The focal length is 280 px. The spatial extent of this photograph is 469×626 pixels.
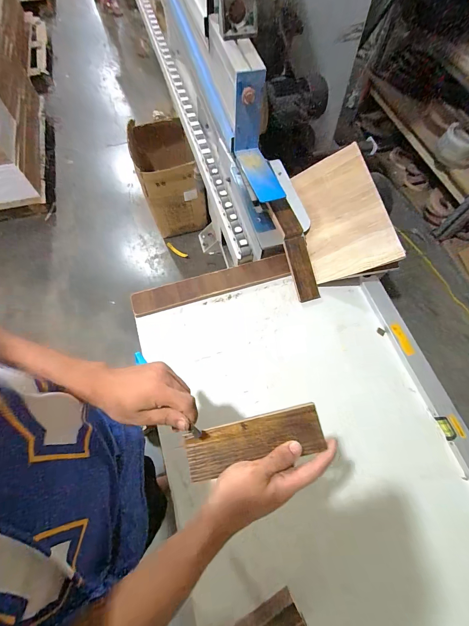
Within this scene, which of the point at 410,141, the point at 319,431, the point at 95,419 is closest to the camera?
the point at 319,431

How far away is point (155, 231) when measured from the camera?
1.931 m

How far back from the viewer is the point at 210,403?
2.270 ft

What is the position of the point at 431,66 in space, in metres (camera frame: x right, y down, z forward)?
(1.215, -1.521, 1.724)

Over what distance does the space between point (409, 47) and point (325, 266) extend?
78.34 inches

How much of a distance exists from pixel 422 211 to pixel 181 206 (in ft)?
5.501

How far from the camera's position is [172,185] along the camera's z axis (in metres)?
1.563

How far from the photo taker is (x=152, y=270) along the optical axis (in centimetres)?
186.8

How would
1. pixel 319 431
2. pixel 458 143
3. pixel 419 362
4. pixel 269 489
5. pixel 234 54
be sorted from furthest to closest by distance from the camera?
pixel 458 143
pixel 234 54
pixel 419 362
pixel 319 431
pixel 269 489

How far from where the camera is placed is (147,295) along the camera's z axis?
79.4cm

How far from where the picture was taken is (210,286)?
0.811 metres

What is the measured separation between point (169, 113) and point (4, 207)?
1493 millimetres

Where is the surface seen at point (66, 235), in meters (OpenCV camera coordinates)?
(-1.231, -0.567, 2.051)

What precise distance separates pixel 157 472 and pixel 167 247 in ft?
4.892

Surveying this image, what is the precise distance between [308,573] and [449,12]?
2575 millimetres

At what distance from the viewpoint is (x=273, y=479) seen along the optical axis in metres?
0.325

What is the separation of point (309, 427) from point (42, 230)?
7.583 feet

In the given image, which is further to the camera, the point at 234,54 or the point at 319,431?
the point at 234,54

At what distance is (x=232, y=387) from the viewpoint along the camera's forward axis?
2.339 ft

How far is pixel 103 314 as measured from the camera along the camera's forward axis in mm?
1721

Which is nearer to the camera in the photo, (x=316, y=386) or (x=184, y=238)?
(x=316, y=386)

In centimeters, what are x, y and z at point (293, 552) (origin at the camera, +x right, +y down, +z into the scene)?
(11.6, 46.8, 54.7)

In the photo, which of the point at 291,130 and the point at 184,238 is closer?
the point at 291,130
